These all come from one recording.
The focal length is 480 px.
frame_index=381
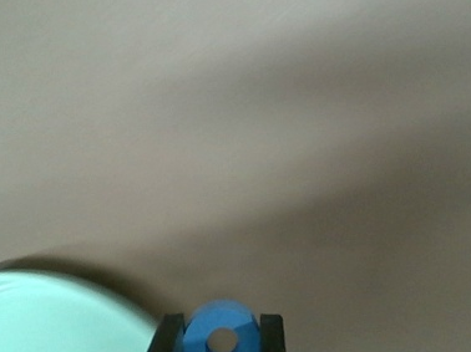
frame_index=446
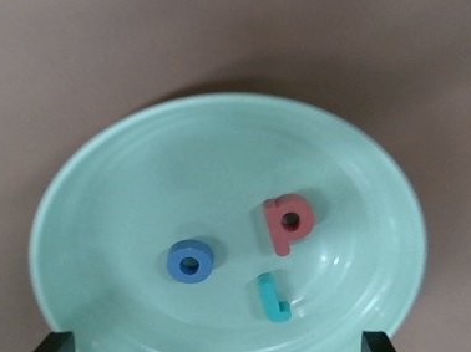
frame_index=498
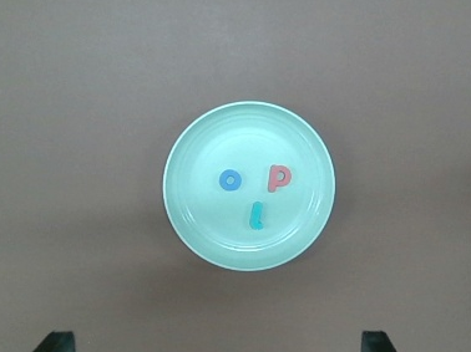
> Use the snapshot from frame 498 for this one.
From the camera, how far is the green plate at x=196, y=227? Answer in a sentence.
From where the picture was taken, the green plate at x=196, y=227 is about 57.1 cm away.
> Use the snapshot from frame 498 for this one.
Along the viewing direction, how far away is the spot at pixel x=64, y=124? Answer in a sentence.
The camera is separated from the spot at pixel x=64, y=124 by 55.9 cm.
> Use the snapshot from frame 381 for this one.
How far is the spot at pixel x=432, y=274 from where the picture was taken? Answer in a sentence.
The spot at pixel x=432, y=274 sits 25.1 cm from the camera.
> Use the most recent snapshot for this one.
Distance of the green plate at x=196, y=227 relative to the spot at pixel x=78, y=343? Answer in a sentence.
The segment joining the spot at pixel x=78, y=343 and the green plate at x=196, y=227 has a length of 20.4 cm.
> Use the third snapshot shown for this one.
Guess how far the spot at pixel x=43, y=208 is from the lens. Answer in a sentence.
The distance between the camera and the spot at pixel x=43, y=208 comes out to 57.2 cm.
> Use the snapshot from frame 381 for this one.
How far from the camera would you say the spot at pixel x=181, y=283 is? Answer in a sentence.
The estimated depth of the spot at pixel x=181, y=283 from the camera is 27.6 cm.
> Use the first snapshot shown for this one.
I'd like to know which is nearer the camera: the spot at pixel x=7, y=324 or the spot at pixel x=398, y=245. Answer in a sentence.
Comparing the spot at pixel x=7, y=324 with the spot at pixel x=398, y=245, the nearer to the camera is the spot at pixel x=398, y=245.
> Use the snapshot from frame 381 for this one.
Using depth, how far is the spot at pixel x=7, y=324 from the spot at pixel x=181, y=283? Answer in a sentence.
From the spot at pixel x=7, y=324 to the spot at pixel x=181, y=283 it is 11.5 cm.
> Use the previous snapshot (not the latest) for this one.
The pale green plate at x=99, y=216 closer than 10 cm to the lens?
no
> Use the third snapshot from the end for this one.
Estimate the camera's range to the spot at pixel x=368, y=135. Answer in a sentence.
The spot at pixel x=368, y=135 is at a depth of 23.3 cm.
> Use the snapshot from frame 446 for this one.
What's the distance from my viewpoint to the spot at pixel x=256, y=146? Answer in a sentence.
The camera depth at the spot at pixel x=256, y=146 is 23.7 cm.
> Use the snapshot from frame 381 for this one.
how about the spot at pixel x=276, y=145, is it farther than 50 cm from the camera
no
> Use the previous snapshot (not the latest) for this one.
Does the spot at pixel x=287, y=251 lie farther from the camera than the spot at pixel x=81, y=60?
yes
